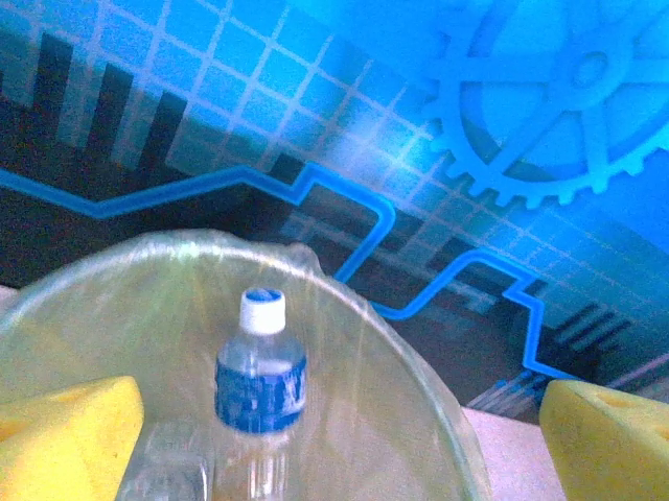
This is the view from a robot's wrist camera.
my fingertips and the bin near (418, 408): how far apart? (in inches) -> 7.9 in
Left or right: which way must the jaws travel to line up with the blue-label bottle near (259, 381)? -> left
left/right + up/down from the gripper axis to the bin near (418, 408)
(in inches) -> 2.1 in right, then 5.7 in down
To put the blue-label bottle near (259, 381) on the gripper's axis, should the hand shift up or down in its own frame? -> down
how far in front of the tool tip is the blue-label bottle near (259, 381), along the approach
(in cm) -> 12.4 cm
